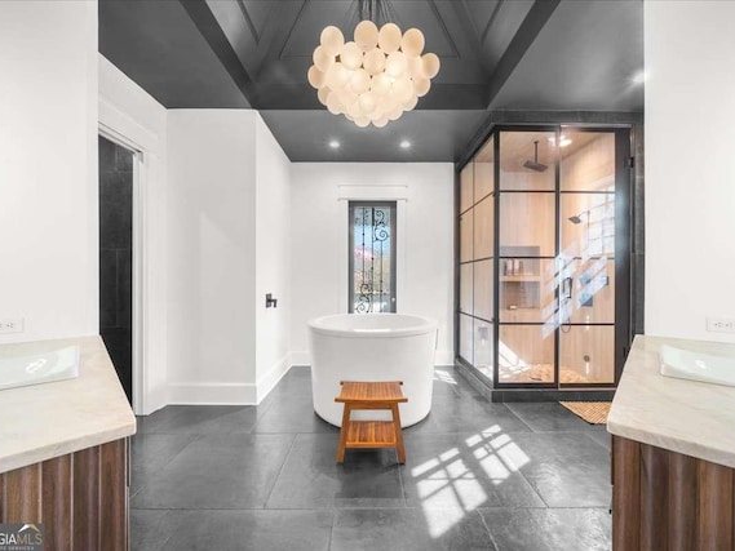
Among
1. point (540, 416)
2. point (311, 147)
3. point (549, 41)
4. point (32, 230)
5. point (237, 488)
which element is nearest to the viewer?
point (32, 230)

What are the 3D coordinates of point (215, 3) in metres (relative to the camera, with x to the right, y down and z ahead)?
(-0.95, -1.71, 2.21)

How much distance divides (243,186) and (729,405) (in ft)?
10.5

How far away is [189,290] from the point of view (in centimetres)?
309

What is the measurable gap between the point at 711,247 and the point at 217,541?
228 cm

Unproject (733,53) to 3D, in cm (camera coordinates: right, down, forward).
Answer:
(128, -77, 119)

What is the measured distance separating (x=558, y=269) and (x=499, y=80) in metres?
1.74

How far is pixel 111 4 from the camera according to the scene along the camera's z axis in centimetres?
194

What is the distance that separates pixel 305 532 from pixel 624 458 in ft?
4.32

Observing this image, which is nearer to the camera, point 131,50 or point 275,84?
point 131,50

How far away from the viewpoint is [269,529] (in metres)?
1.56

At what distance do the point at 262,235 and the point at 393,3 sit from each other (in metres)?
2.17

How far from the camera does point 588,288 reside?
129 inches

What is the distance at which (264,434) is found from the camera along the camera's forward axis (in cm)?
250

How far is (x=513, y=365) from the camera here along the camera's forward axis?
10.6 ft

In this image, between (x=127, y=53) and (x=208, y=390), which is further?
(x=208, y=390)

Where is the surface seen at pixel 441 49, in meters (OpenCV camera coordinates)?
(0.62, -1.89, 2.92)

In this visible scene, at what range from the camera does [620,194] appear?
323cm

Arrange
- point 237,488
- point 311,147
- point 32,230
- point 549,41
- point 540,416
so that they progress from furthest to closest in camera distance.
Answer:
1. point 311,147
2. point 540,416
3. point 549,41
4. point 237,488
5. point 32,230

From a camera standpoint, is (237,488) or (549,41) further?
(549,41)

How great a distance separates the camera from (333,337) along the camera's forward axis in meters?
2.57

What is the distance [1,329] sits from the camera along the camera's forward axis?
3.93 ft

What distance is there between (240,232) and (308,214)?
149 cm
